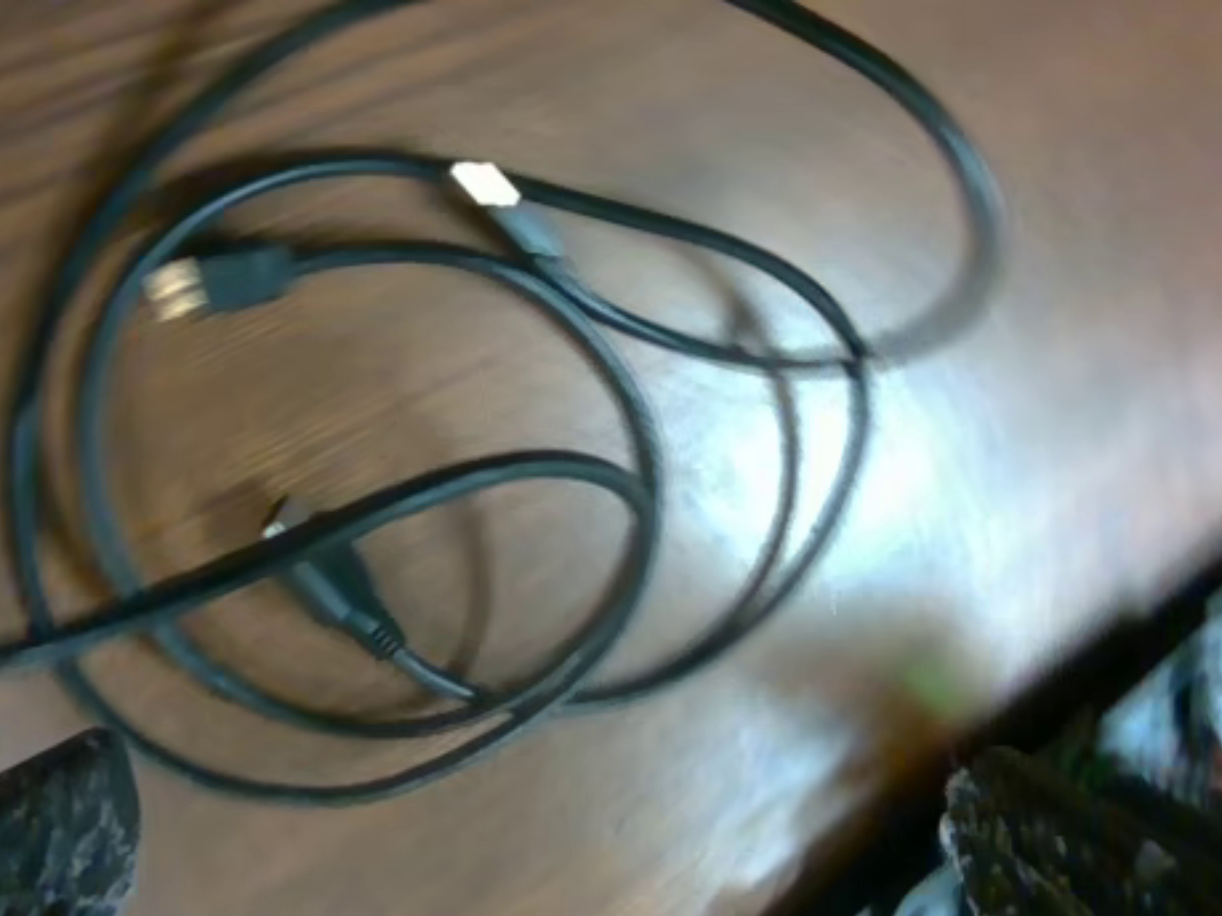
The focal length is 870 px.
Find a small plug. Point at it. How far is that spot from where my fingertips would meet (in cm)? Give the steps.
Where the fingertips would meet: at (557, 787), depth ≈ 9.5 cm
Small plug: at (230, 278), depth ≈ 19.7 cm
Forward = object depth - fingertip depth = 19.7 - 9.5 = 10.2 cm
Right of the fingertips ≈ -7.6 cm
Down from the fingertips ≈ -8.0 cm
Distance = √(forward² + right² + down²) = √(10.2² + (-7.6)² + (-8.0)²) = 15.0 cm
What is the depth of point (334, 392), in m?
0.22
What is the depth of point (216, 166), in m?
0.20
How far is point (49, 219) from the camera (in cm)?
18.6
